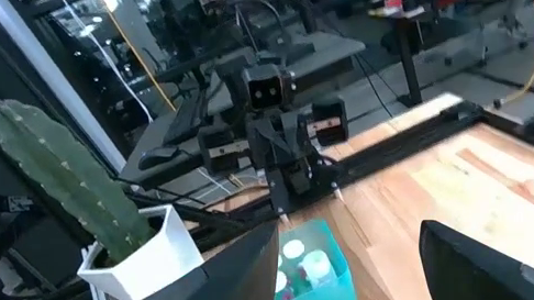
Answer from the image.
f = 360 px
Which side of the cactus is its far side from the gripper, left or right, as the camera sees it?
left
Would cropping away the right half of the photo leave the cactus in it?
yes
